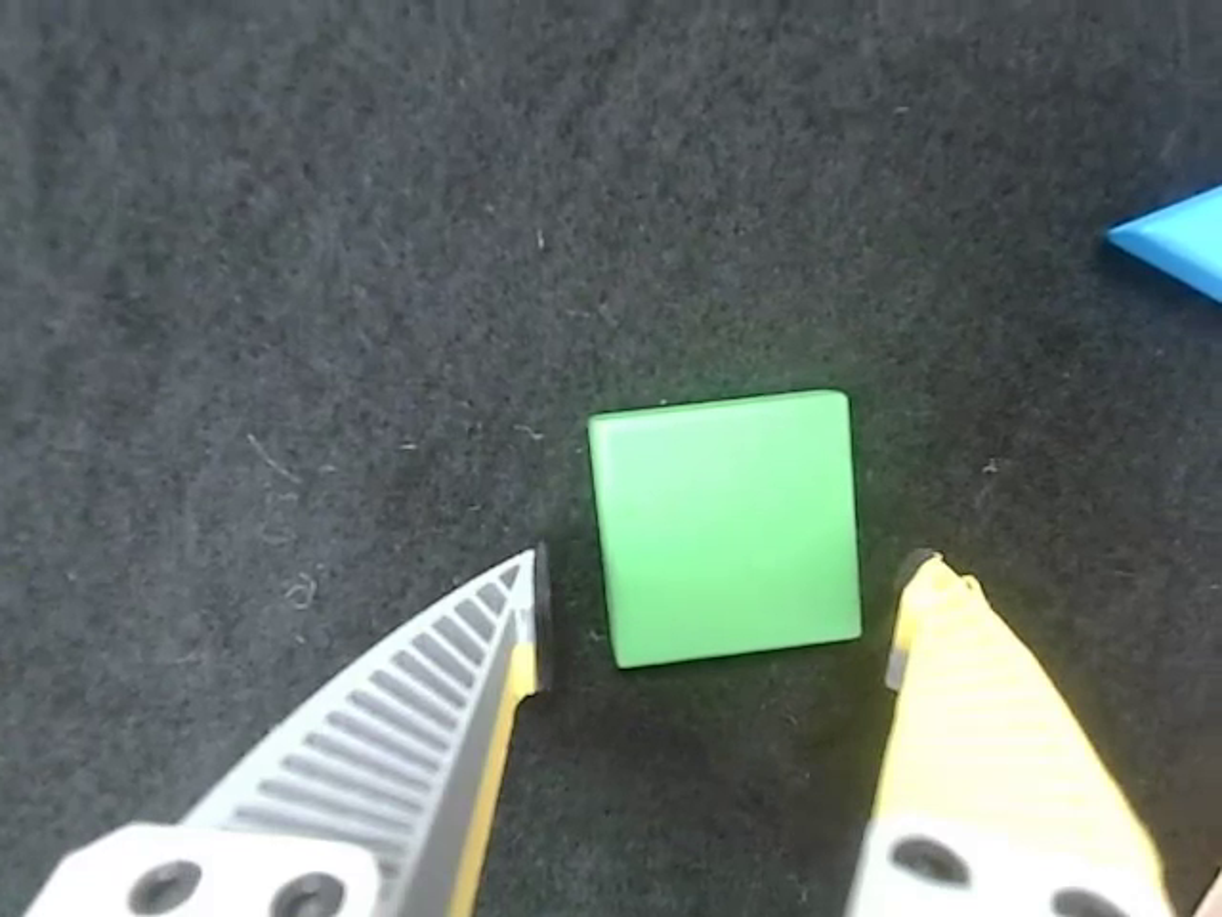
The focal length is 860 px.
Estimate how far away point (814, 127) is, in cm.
13.2
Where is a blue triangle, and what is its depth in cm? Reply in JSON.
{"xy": [1169, 241], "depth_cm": 12.8}
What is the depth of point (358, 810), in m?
0.083
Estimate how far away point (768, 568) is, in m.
0.128
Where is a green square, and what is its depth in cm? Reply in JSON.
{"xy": [724, 526], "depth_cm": 12.7}
